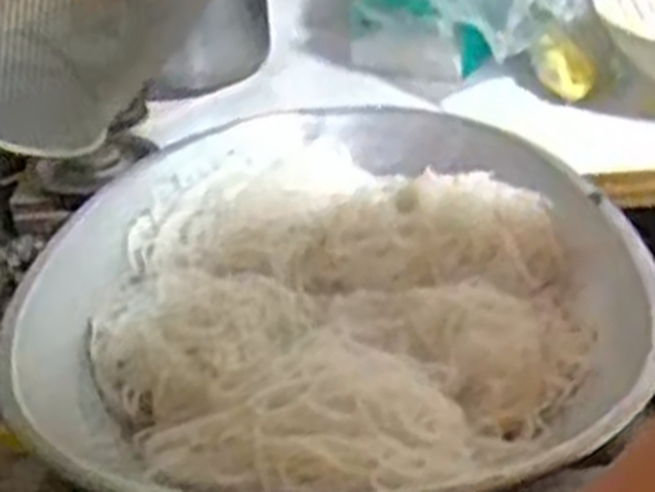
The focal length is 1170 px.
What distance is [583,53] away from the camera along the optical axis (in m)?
0.799

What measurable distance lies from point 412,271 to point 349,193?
89 millimetres

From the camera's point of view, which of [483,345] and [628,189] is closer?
[483,345]

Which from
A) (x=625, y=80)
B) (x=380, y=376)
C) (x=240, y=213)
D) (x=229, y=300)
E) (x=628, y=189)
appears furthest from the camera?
(x=625, y=80)

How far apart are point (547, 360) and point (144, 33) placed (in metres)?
0.240

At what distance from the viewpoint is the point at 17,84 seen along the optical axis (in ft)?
1.504

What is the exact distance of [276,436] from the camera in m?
0.498

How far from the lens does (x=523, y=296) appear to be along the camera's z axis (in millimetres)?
603

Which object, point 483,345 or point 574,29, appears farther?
point 574,29

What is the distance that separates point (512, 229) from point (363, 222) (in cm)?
8.3

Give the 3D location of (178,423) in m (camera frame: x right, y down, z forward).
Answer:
(-0.067, 0.080, 0.535)

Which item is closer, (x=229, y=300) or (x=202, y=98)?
(x=229, y=300)

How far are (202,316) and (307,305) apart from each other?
0.055m

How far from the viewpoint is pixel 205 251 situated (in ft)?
2.121

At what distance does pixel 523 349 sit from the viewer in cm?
56.2

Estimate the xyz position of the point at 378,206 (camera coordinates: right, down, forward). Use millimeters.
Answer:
(29, -23, 668)

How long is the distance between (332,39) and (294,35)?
0.122 ft

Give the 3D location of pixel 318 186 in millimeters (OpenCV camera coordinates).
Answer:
(-5, -36, 702)

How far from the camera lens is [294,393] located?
1.685 feet

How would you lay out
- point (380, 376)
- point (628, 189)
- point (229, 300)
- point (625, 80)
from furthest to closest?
point (625, 80) > point (628, 189) > point (229, 300) > point (380, 376)

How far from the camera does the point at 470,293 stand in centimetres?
59.9

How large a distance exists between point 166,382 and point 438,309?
138 millimetres

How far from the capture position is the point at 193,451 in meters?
0.511
